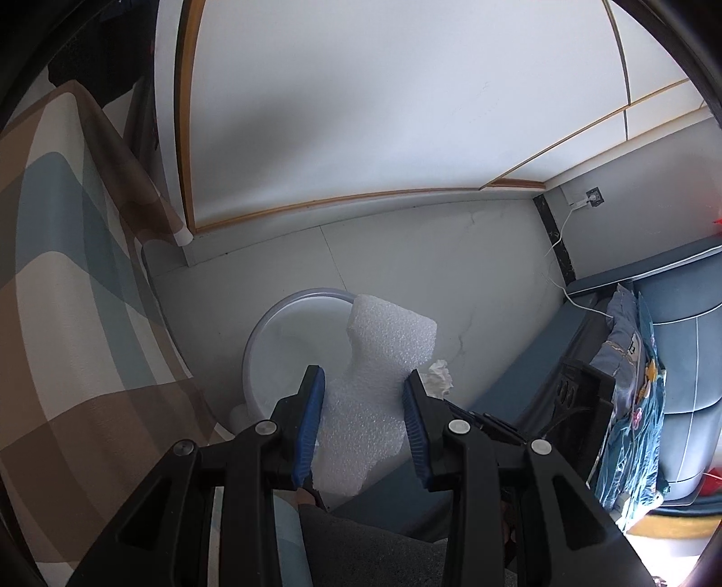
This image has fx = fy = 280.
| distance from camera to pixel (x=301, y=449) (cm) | 6.9 |
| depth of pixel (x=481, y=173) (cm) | 61.9 |
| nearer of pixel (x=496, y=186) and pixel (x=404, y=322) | pixel (x=404, y=322) |
